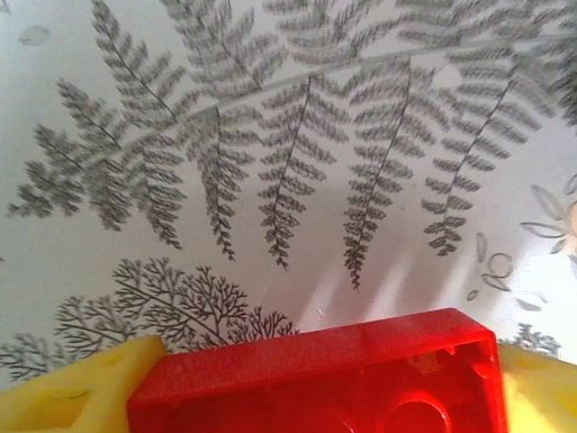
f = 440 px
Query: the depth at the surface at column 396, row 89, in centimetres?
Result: around 10.3 centimetres
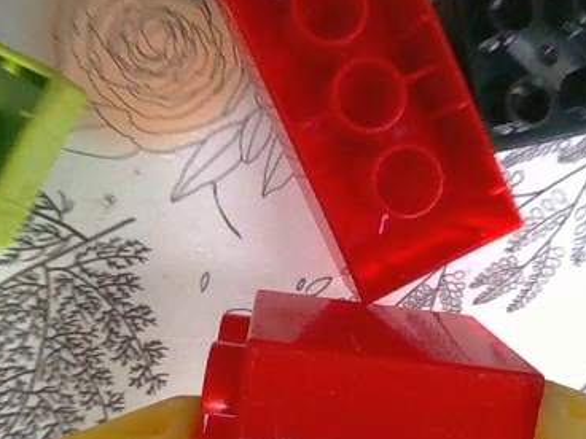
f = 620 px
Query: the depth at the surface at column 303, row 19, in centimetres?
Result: around 10.3 centimetres
